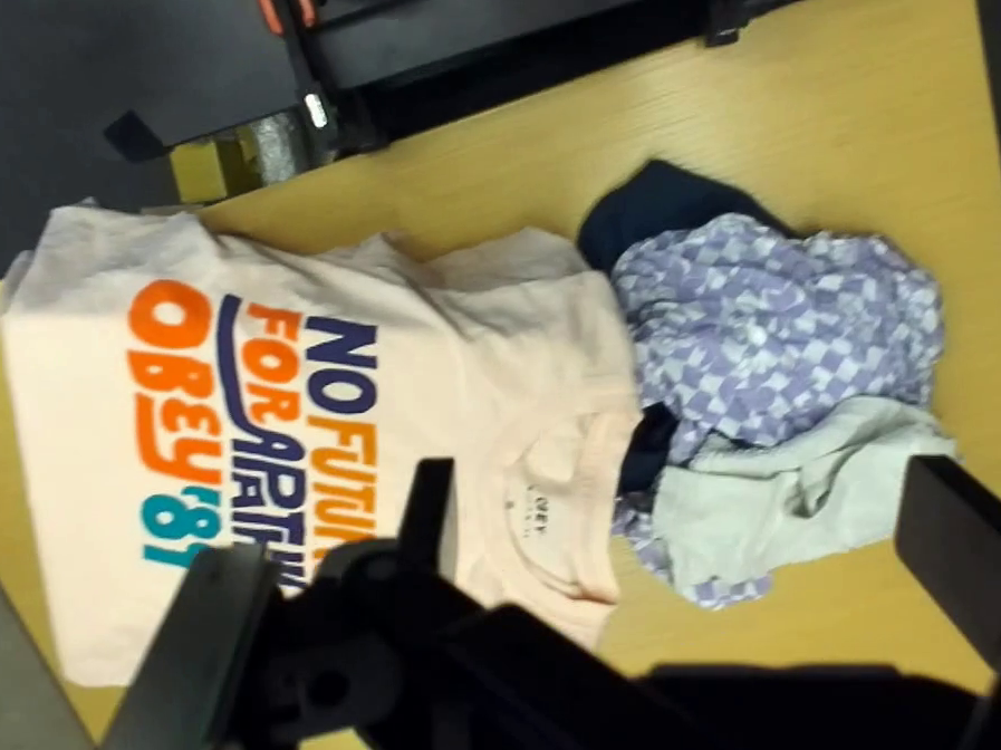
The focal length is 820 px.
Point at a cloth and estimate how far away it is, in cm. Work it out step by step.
Position in the image: (242, 377)
Edges: (20, 451), (635, 401)
Span in the image = sqrt((635 - 20)^2 + (451 - 401)^2) = 617 px
Actual span ≈ 39.5 cm
Distance from the camera = focal length * actual span / span in the image = 820 * 39.5 / 617 = 52.5 cm
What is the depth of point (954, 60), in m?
0.58
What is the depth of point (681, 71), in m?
0.59
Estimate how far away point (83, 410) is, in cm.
51.8
